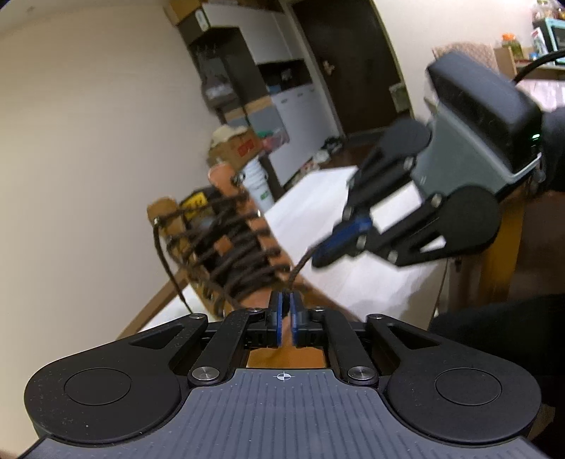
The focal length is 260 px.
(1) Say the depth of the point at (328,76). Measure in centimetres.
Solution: Its depth is about 311.2 centimetres.
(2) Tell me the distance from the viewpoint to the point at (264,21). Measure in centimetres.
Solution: 235.7 centimetres.
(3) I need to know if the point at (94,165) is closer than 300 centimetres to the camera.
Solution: yes
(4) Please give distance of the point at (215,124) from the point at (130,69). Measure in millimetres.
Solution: Roughly 985 millimetres.
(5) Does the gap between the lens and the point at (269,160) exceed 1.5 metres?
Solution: yes
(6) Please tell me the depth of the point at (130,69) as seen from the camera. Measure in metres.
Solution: Around 1.547 metres.
